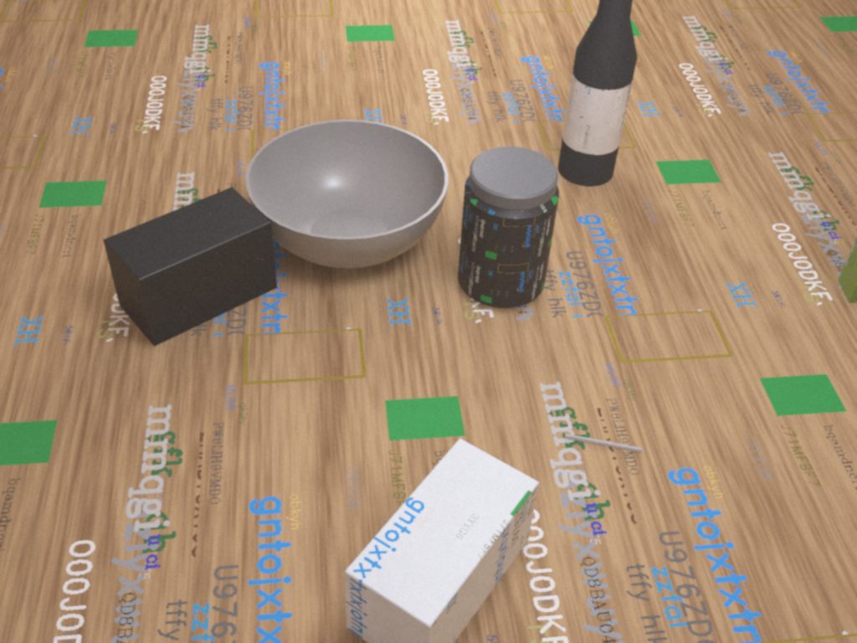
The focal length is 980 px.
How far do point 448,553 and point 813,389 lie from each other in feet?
1.278

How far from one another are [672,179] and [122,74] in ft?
2.123

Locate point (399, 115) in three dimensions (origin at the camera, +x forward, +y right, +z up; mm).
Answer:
(1115, -33, 235)

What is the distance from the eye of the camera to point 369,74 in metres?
1.176

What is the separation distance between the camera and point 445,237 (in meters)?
0.960

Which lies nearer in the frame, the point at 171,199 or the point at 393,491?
the point at 393,491

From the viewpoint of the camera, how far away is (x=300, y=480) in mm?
743

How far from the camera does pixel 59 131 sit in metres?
1.067

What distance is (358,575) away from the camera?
23.86 inches

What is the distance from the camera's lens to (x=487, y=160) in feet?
2.740

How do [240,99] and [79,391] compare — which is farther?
[240,99]

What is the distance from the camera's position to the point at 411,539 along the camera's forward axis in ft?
2.055

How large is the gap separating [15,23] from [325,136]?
1.729 ft

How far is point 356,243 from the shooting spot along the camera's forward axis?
0.844 metres

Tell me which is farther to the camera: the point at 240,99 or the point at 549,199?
the point at 240,99

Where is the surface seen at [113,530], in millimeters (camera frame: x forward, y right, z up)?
(706, -228, -151)

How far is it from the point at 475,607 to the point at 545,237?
328 mm

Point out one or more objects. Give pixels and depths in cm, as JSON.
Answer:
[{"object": "bowl", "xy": [347, 191], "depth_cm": 98.9}]
